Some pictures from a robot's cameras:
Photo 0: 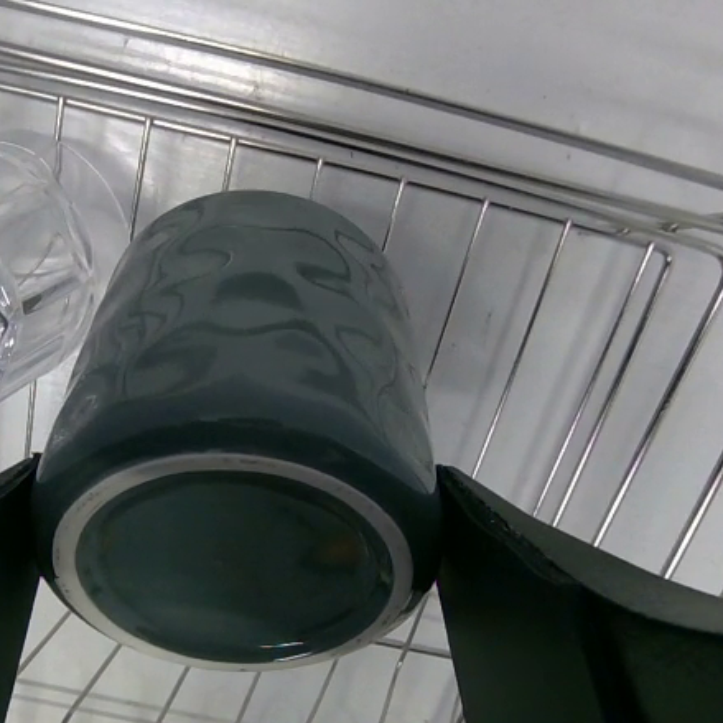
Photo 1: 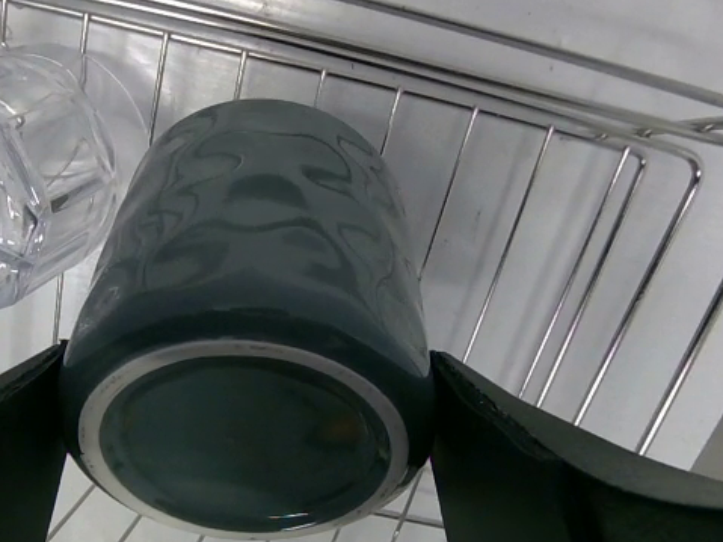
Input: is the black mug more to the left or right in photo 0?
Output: left
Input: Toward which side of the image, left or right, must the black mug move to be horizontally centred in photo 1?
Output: right
